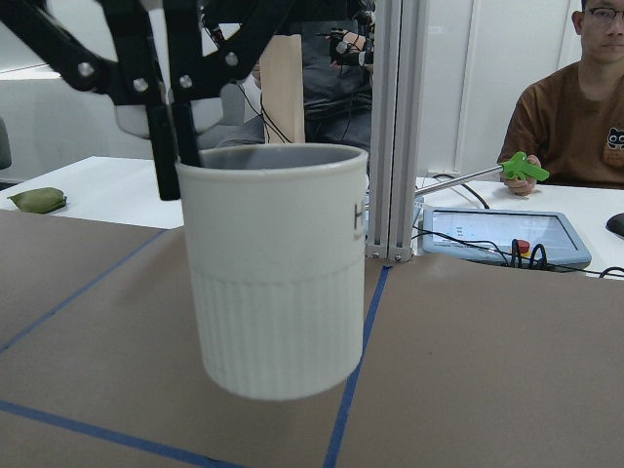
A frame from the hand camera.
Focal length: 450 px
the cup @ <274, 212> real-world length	6 in
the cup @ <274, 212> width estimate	3 in
